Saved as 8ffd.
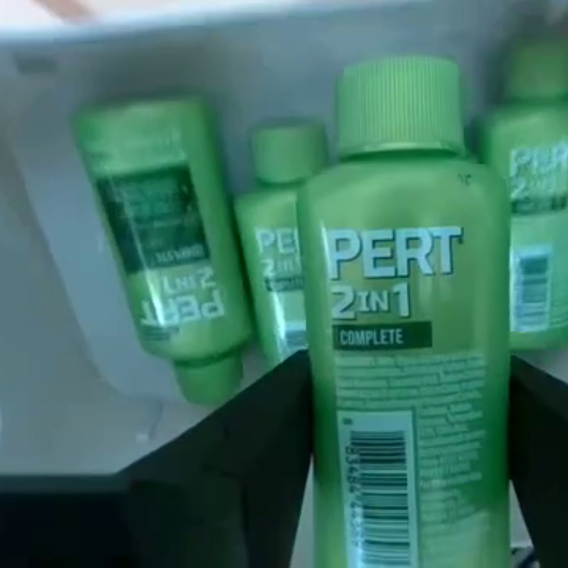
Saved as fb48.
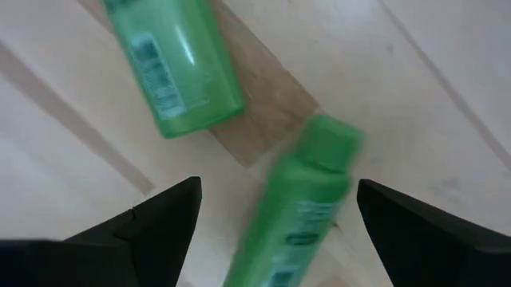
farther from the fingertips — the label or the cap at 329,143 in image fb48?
label

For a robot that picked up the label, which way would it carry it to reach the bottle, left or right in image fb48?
right

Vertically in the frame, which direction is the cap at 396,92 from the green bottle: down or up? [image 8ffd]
up

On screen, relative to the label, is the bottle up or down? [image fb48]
down

